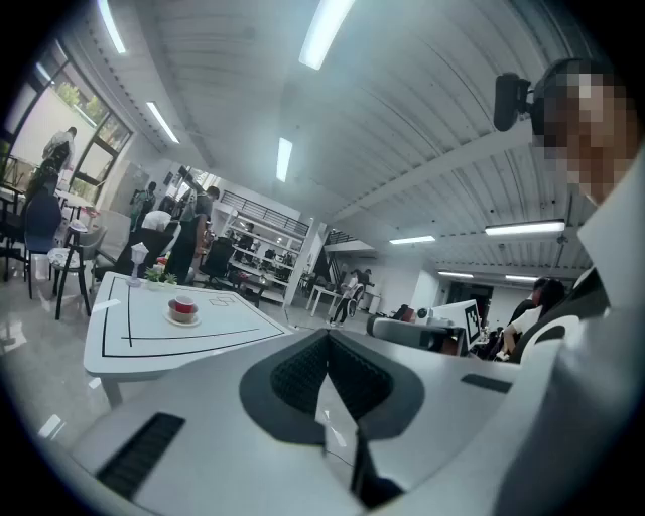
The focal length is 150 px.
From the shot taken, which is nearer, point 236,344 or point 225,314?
point 236,344

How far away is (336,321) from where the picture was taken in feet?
12.034

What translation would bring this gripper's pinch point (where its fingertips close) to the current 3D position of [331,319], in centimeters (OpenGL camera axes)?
(15.4, -149.1, -353.1)

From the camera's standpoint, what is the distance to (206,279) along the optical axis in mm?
2734

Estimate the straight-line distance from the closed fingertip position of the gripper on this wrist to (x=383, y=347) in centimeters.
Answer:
4.0

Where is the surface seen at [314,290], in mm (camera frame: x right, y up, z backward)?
(-277, -938, -4312)

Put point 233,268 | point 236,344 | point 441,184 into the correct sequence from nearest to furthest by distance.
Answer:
1. point 236,344
2. point 441,184
3. point 233,268

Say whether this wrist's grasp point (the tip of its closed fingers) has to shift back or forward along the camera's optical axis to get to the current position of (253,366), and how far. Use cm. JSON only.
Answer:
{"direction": "back", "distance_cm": 5.3}

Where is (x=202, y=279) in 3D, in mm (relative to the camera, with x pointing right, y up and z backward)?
(-2547, -447, -2658)

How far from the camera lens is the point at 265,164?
9.214 ft

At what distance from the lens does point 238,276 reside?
2.296 meters

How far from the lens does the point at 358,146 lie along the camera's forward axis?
1813 millimetres

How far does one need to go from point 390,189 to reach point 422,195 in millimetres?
564

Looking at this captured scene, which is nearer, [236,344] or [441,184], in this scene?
[236,344]

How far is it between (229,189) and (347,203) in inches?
144.79

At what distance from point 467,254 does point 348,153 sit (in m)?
4.049

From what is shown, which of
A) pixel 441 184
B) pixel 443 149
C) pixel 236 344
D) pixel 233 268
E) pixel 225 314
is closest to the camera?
pixel 236 344

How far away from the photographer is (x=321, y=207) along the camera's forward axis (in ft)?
12.632

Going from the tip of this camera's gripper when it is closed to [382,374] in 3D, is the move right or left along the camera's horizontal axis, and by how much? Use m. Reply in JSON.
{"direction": "right", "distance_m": 0.019}

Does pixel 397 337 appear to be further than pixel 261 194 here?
No

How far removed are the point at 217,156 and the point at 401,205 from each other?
14.207 feet

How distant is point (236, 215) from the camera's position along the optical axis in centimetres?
360.5

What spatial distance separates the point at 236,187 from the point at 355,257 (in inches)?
190.56

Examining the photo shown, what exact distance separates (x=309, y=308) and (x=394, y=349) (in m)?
4.449

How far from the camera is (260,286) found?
95.14 inches

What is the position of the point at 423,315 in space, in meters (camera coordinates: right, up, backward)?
(0.164, -0.096, -0.217)

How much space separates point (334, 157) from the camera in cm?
217.3
